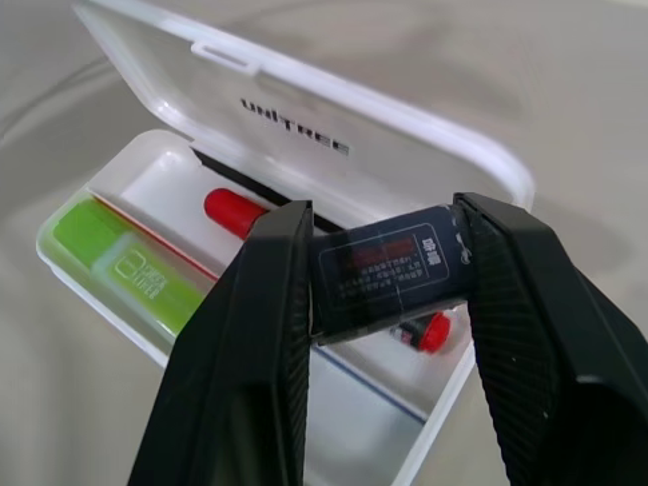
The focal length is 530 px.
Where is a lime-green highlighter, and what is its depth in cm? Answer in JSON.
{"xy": [98, 238], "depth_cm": 23.5}
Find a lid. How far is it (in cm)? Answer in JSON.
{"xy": [326, 140], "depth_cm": 18.7}
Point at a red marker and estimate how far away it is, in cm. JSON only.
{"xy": [229, 210], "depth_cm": 23.8}
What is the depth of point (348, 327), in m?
0.087
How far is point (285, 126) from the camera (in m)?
0.198
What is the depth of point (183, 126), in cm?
26.5
